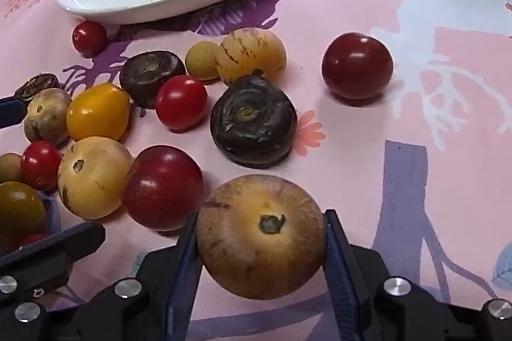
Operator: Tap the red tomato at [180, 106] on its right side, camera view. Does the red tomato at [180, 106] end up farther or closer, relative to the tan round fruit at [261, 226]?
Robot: Farther
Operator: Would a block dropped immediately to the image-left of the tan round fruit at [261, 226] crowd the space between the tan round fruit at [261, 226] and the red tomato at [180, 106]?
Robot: Yes
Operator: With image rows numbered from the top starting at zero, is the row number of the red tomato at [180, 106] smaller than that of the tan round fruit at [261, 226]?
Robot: Yes
